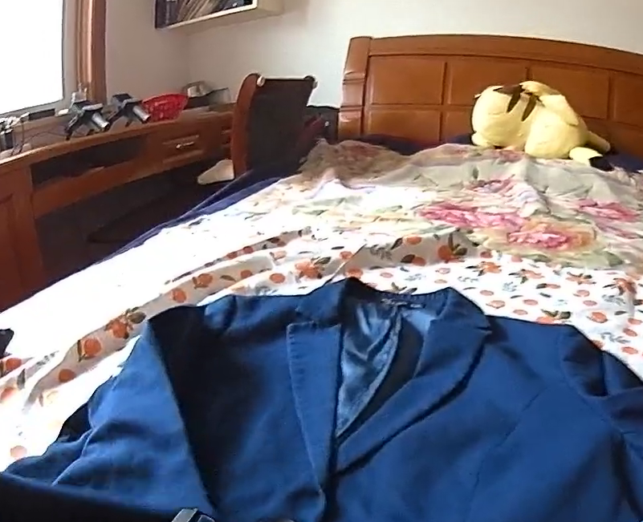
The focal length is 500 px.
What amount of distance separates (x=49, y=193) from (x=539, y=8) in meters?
1.804

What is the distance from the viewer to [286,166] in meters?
1.545

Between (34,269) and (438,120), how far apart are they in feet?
4.818

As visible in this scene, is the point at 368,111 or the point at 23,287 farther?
the point at 368,111

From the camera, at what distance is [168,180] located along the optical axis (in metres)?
1.718

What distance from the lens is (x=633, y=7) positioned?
1.521m

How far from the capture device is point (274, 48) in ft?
7.020

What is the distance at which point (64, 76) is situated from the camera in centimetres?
175.9

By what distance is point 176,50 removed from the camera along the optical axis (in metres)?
2.240

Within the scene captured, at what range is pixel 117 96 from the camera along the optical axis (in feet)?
5.709

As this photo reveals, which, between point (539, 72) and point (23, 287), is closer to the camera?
point (23, 287)

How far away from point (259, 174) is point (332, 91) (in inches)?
34.49

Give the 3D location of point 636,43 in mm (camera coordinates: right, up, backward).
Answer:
(1148, 938, -1566)

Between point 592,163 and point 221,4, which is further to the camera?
point 221,4

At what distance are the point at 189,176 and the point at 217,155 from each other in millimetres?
183

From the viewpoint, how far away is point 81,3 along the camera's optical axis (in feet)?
5.583

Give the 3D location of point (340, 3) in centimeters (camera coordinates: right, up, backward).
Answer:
(2.7, 112.2, -197.3)
